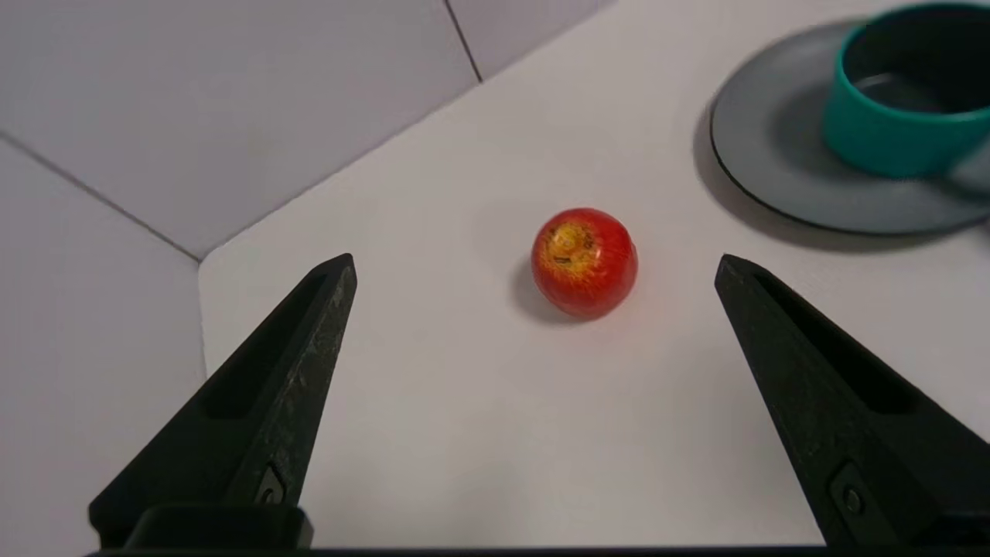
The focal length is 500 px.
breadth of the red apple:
79mm
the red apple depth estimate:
344mm
